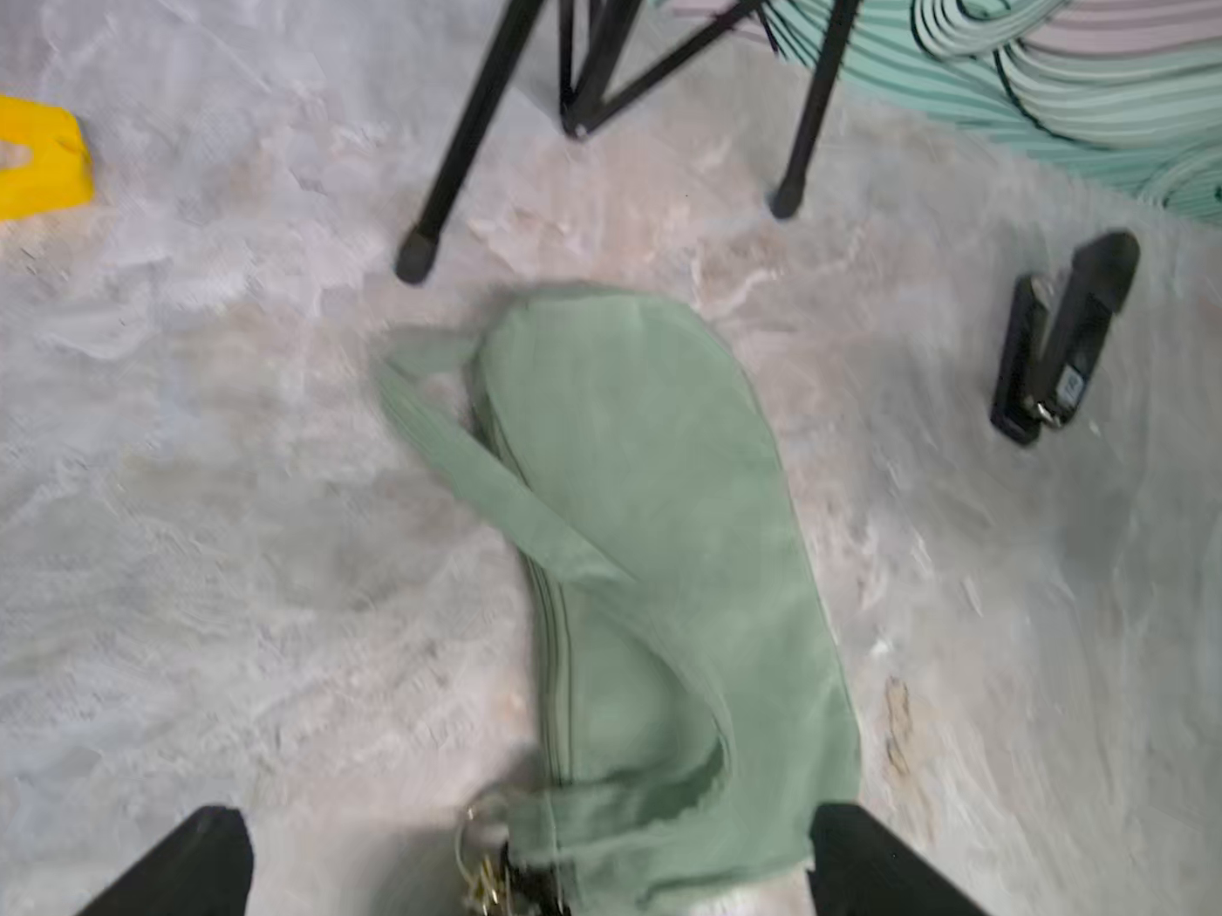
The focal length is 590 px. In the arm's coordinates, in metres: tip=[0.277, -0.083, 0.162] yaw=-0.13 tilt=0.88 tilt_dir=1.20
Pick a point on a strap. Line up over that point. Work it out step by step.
Strap: pixel (568, 823)
Going straight down, the gripper lands at: (419, 784)
Offset right in the image ~ 0.061 m
Offset up in the image ~ -0.014 m
Image right, in the arm's axes = (cos(yaw), sin(yaw)) = (cos(-0.13), sin(-0.13)) = (0.992, -0.130)
Image up, in the arm's axes = (-sin(yaw), cos(yaw)) = (0.130, 0.992)
Move = offset right * image right + offset up * image up = 0.061 * (0.992, -0.130) + (-0.014) * (0.130, 0.992) = (0.059, -0.022) m
Target = tip + move = (0.277, -0.083) + (0.059, -0.022) = (0.336, -0.105) m
Distance to move = sqrt(0.059**2 + (-0.022)**2) = 0.063 m
Lined up to begin with (within 0.02 m)? 0.063 >= 0.02, so no
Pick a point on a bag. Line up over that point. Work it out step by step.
Bag: pixel (632, 485)
Going straight down, the gripper lands at: (419, 784)
Offset right in the image ~ 0.101 m
Offset up in the image ~ 0.131 m
Image right, in the arm's axes = (cos(yaw), sin(yaw)) = (cos(-0.13), sin(-0.13)) = (0.992, -0.130)
Image up, in the arm's axes = (-sin(yaw), cos(yaw)) = (0.130, 0.992)
Move = offset right * image right + offset up * image up = 0.101 * (0.992, -0.130) + 0.131 * (0.130, 0.992) = (0.117, 0.117) m
Target = tip + move = (0.277, -0.083) + (0.117, 0.117) = (0.394, 0.034) m
Distance to move = sqrt(0.117**2 + 0.117**2) = 0.165 m
Lined up to begin with (within 0.02 m)? 0.165 >= 0.02, so no
